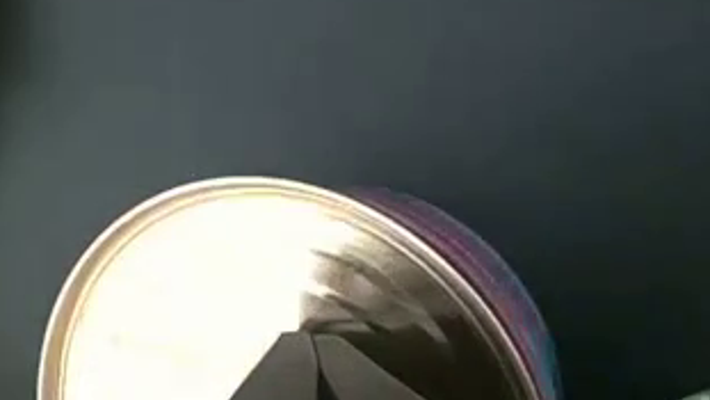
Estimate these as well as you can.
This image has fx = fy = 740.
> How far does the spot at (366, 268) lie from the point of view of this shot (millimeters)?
107 millimeters
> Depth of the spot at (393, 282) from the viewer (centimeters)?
10.6 centimeters
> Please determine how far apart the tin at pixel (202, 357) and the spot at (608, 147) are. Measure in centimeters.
7.0 centimeters
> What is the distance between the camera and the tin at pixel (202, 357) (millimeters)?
112 millimeters
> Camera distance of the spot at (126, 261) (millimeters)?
114 millimeters
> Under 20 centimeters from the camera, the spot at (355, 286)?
yes
